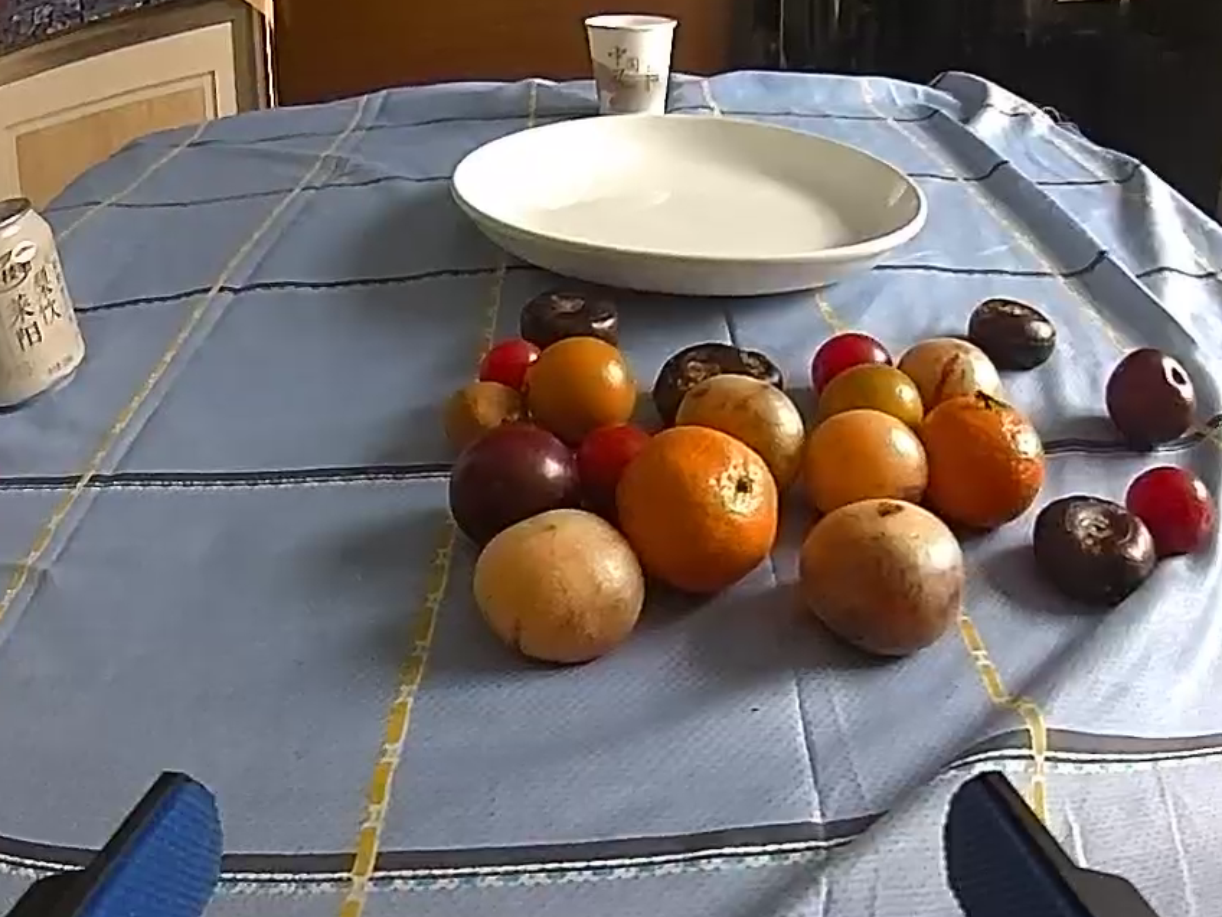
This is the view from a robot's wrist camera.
Q: Sorting objects by depth in ascending order, with depth measured from the camera, which comes last, the paper cup @ column 629, row 45 or the orange @ column 701, row 493?
A: the paper cup
Q: If a printer prints this photo starting from its bottom edge, which of the paper cup @ column 629, row 45 or the orange @ column 701, row 493 gets printed first?
A: the orange
Q: Suppose scene points in front of the lens get negative z values. Which object's z is the minimum of the two, the tan fruit @ column 556, row 584 or the paper cup @ column 629, row 45?
A: the paper cup
